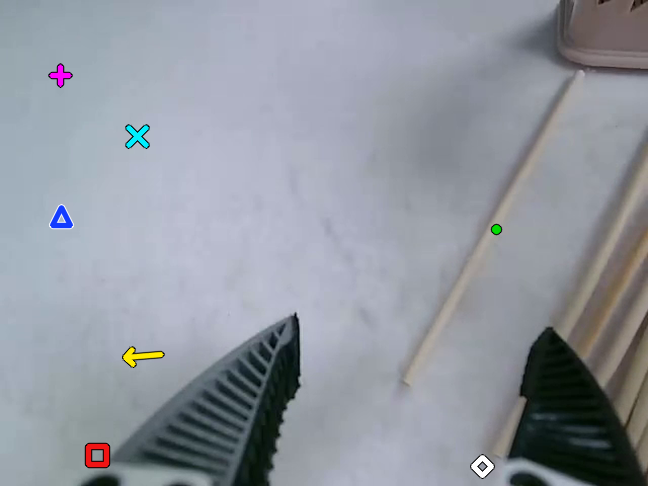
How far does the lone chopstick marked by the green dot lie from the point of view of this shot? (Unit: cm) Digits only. 21.8
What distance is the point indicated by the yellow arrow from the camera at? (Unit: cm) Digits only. 22.5
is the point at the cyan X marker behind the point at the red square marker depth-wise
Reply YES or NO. YES
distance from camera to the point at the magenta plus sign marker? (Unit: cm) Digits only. 36.5
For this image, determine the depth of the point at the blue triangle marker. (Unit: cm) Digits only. 28.5
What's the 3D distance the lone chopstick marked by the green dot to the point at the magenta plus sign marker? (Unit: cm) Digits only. 35.1
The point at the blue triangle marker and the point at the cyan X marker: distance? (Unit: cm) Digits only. 7.1
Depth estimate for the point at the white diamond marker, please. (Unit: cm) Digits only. 17.1
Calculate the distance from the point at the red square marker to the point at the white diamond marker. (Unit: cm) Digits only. 16.3
